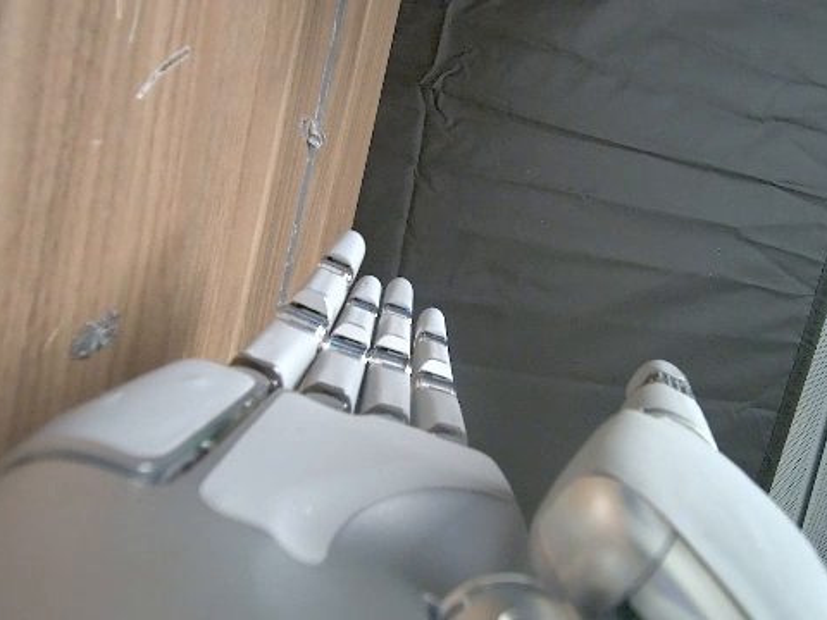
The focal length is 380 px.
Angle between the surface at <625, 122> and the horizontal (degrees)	89 deg
